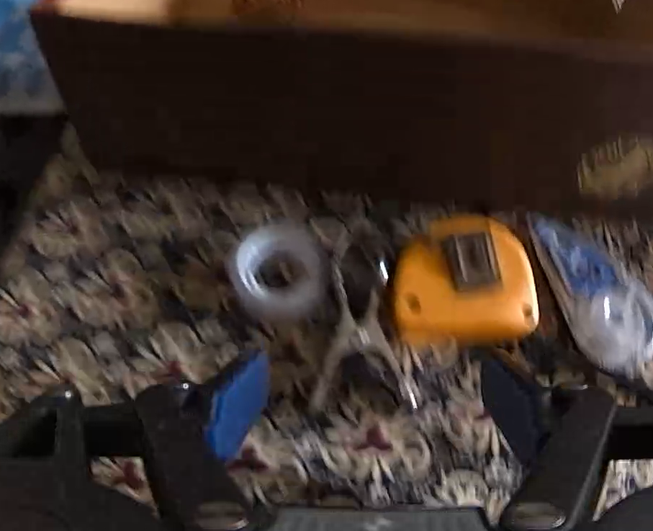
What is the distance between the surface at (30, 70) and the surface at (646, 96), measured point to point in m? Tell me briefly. About 0.409 m.
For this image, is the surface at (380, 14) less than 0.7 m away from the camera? Yes.
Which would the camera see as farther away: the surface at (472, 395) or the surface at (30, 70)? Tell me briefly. I think the surface at (30, 70).
